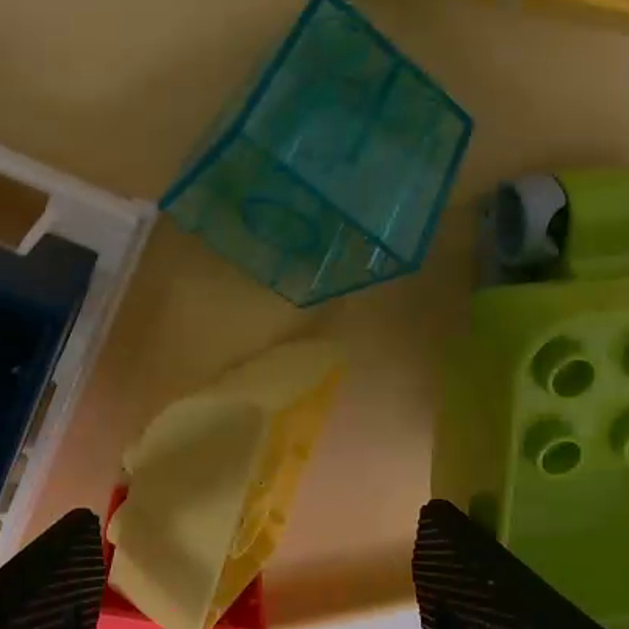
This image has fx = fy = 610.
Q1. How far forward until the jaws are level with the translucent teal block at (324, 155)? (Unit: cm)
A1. 1.6 cm.

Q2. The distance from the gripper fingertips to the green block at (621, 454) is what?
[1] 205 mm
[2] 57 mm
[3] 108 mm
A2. [2] 57 mm

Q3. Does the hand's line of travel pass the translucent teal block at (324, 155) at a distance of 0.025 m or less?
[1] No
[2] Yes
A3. [1] No

